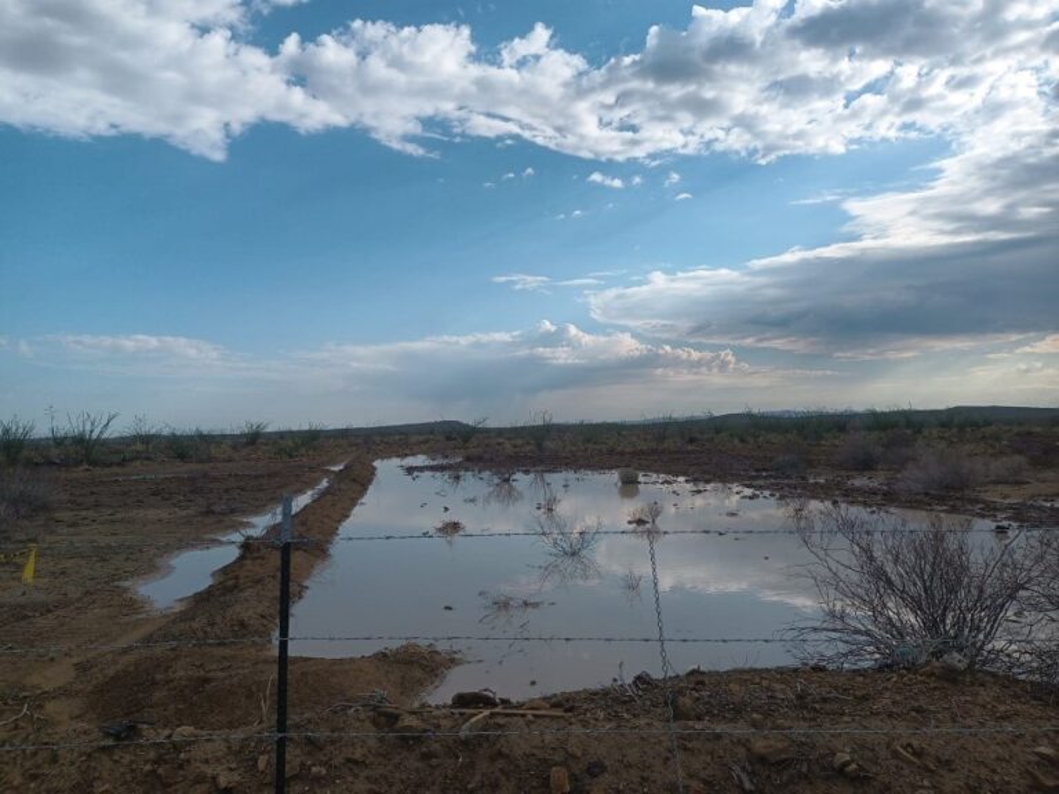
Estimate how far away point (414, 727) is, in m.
5.109
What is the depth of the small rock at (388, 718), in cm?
535.2
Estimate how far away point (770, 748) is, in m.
4.738
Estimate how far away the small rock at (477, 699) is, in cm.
587.5
